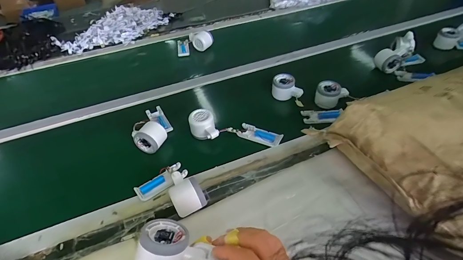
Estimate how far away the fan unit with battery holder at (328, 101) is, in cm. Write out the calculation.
Endpoints: (335, 81), (307, 124)
Real size ≈ 12.8 cm
Size in the image = √((335 - 307)² + (124 - 81)²) = 51 px
Focal length ≈ 260 px
Distance = focal length · real size / size in the image = 260 · 12.8 / 51 = 65.3 cm
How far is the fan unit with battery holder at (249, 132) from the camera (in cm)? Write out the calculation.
Endpoints: (188, 116), (277, 145)
Real size ≈ 21.7 cm
Size in the image = √((277 - 188)² + (145 - 116)²) = 94 px
Distance = focal length · real size / size in the image = 260 · 21.7 / 94 = 60.0 cm
